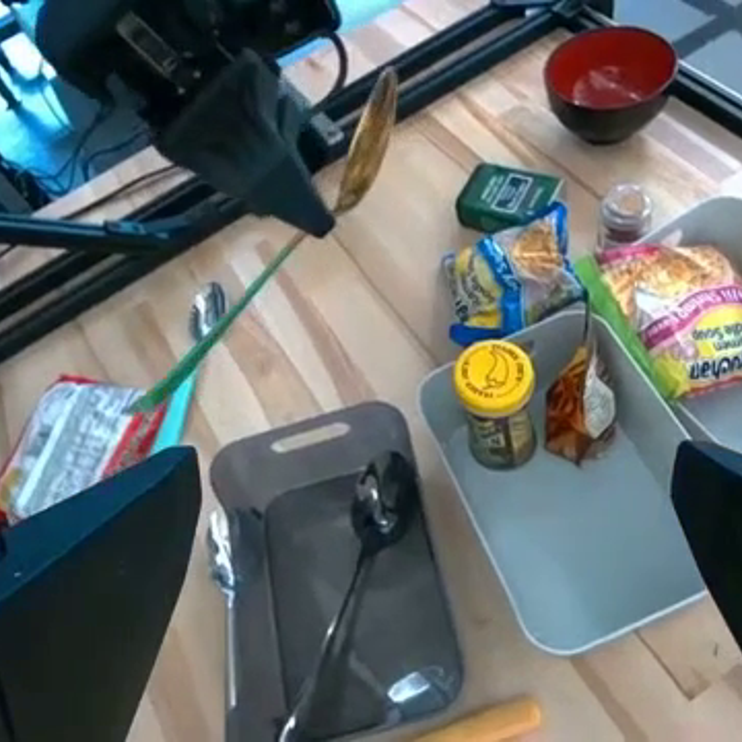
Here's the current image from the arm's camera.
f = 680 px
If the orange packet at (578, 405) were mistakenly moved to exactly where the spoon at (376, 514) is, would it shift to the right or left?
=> left
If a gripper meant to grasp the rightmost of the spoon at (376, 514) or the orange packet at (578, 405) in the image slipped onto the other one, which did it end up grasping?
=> the spoon
